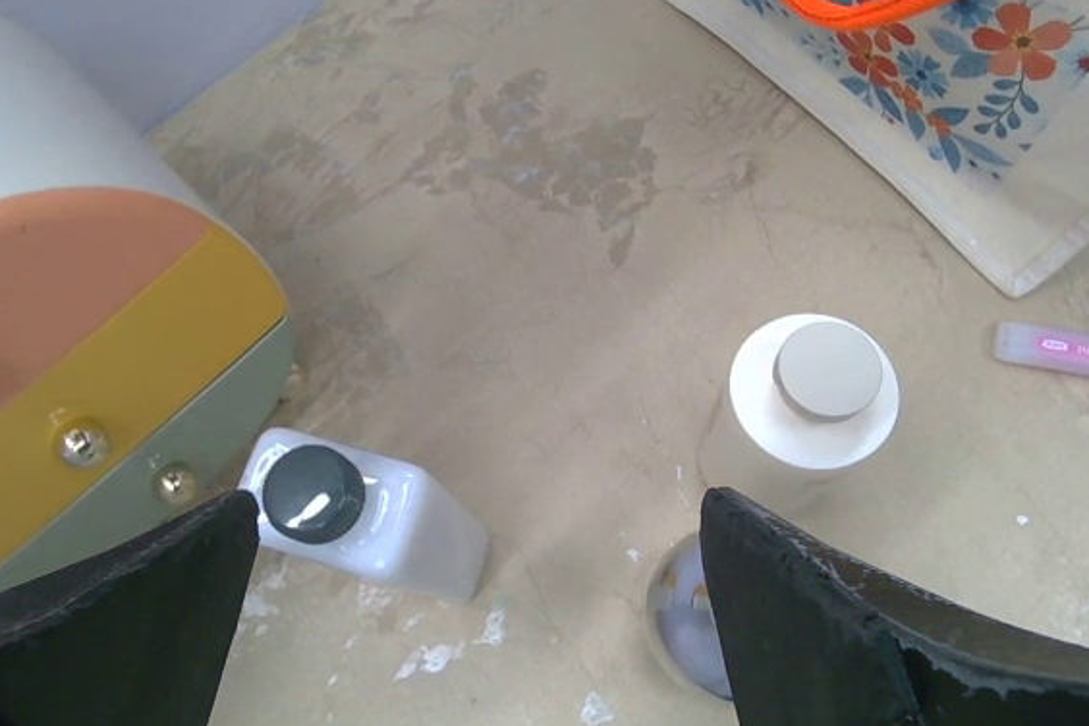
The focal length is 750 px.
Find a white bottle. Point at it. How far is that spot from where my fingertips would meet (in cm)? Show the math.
Where the fingertips would meet: pixel (475, 509), depth ≈ 14.8 cm
White bottle: pixel (363, 512), depth ≈ 28.2 cm
Forward = object depth - fingertip depth = 28.2 - 14.8 = 13.4 cm
Right of the fingertips ≈ -4.9 cm
Down from the fingertips ≈ 2.4 cm
Straight-line distance = sqrt(forward^2 + right^2 + down^2) = sqrt(13.4^2 + (-4.9)^2 + 2.4^2) = 14.5 cm
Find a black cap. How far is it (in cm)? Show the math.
Pixel: (311, 487)
Edges: (313, 446), (313, 543)
Span in pixels = 543 - 446 = 97 px
Actual span ≈ 3.5 cm
Depth = focal length * actual span / span in pixels = 750 * 3.5 / 97 = 27.1 cm
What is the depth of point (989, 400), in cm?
42.8
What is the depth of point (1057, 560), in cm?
39.6
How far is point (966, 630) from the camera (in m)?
0.08
